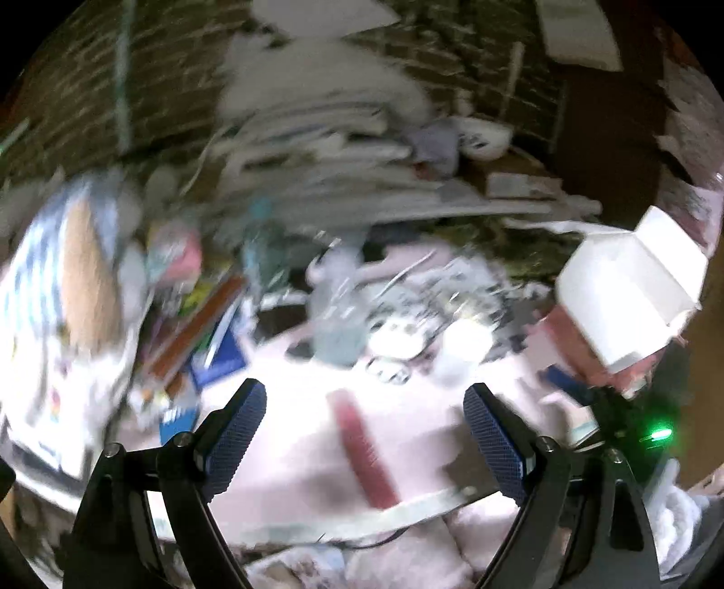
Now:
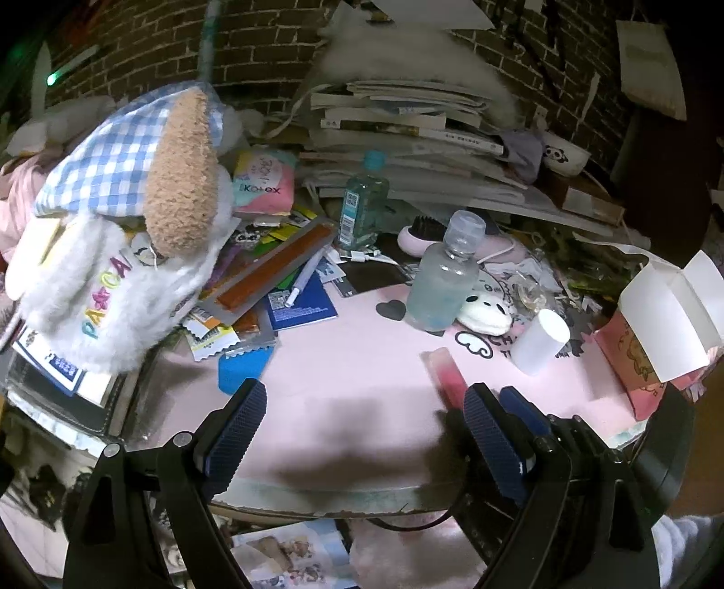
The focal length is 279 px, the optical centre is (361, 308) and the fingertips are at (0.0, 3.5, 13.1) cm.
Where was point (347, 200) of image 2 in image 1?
[246, 251]
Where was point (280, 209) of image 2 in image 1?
[191, 272]
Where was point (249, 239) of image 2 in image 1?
[173, 304]
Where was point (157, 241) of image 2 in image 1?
[81, 344]
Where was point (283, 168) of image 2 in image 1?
[187, 234]
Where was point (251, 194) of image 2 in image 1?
[161, 267]
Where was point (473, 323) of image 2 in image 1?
[381, 351]
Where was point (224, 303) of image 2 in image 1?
[155, 372]
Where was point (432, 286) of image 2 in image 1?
[325, 328]
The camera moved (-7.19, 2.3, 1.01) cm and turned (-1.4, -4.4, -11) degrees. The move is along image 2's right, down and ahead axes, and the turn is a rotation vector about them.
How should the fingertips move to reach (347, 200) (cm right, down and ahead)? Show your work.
In image 1: (246, 251)
Lens distortion: too large to triangulate
Depth ~ 26.4 cm
Right of the camera ~ -1.4 cm
Down from the camera ~ -10.8 cm
Offset = (right, down, depth) - fingertips = (-1.4, -10.8, 26.4) - (0.0, 3.5, 13.1) = (-1.4, -14.3, 13.3) cm
Would closing now pinch that exact spot? no
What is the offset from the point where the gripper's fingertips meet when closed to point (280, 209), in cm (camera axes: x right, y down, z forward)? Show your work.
In image 1: (191, 272)
Lens distortion: too large to triangulate
Depth ~ 26.2 cm
Right of the camera ~ -8.2 cm
Down from the camera ~ -10.1 cm
Offset = (right, down, depth) - fingertips = (-8.2, -10.1, 26.2) - (0.0, 3.5, 13.1) = (-8.2, -13.6, 13.1) cm
Would closing now pinch that exact spot? no
